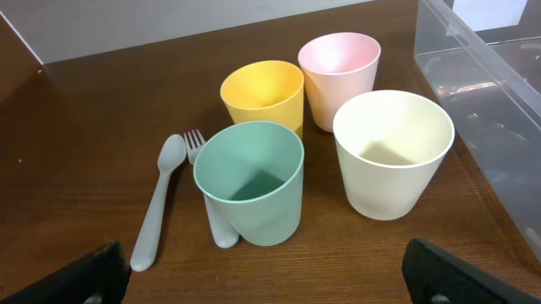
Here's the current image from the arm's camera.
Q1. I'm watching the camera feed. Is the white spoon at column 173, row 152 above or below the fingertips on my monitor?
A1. above

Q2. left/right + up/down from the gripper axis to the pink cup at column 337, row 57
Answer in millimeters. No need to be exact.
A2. 74 millimetres to the right / 27 millimetres up

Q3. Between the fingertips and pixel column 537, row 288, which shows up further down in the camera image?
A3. pixel column 537, row 288

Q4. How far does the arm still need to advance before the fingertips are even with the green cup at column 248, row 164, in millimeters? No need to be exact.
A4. 150 millimetres

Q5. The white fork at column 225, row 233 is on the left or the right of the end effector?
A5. left

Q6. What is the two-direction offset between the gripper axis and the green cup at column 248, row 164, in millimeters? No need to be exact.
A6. 17 millimetres to the left / 47 millimetres down

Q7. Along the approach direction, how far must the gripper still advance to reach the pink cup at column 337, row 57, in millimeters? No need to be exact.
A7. 253 millimetres

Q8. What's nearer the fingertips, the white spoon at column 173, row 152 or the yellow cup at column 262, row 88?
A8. the yellow cup

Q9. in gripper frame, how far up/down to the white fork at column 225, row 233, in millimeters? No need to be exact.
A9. 102 millimetres down

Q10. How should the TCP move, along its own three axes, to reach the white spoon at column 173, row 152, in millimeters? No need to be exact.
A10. 109 millimetres to the left / 74 millimetres down / 227 millimetres forward

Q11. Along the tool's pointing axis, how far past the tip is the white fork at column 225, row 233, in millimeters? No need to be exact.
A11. 125 millimetres

